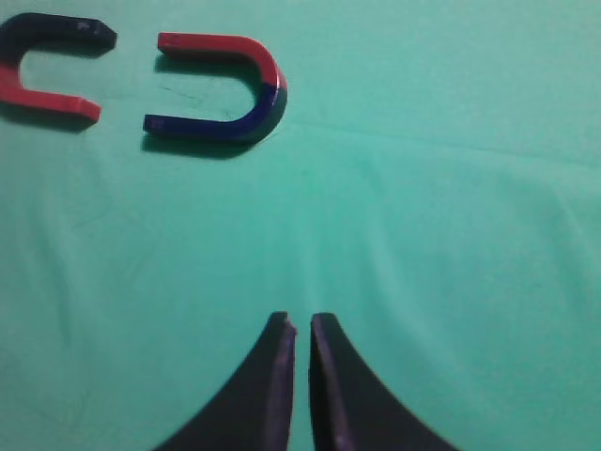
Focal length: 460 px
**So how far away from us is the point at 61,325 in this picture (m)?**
Approx. 0.303 metres

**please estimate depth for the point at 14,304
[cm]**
Approx. 30.9 centimetres

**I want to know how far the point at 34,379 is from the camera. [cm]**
Approx. 29.8 centimetres

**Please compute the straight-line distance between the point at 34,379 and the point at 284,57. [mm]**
Approx. 263 millimetres

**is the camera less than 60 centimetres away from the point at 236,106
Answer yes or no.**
Yes

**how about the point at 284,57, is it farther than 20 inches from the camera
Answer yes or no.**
No

